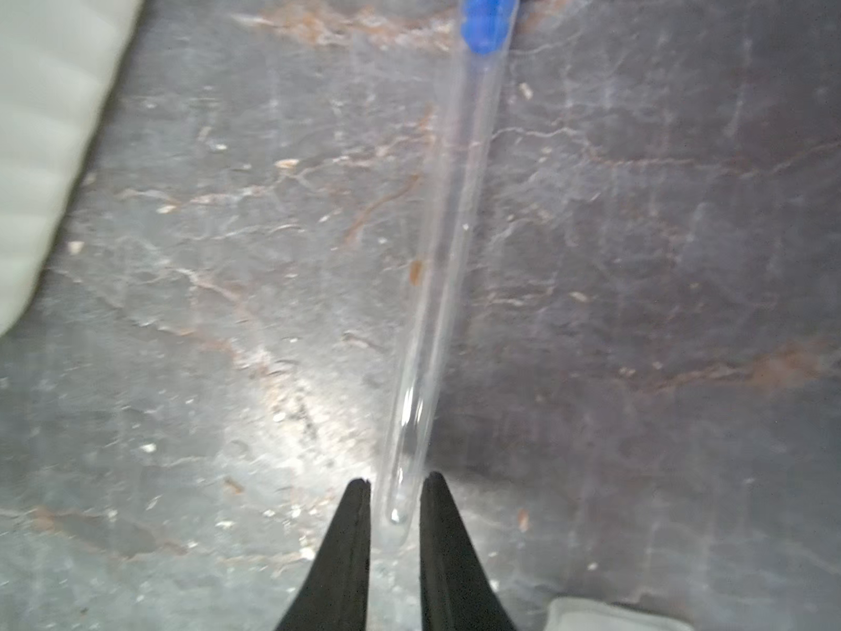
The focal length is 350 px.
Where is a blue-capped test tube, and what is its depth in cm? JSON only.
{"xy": [460, 176], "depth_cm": 10.6}
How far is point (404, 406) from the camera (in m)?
0.117
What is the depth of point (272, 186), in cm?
11.7
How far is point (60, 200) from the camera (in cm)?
12.3
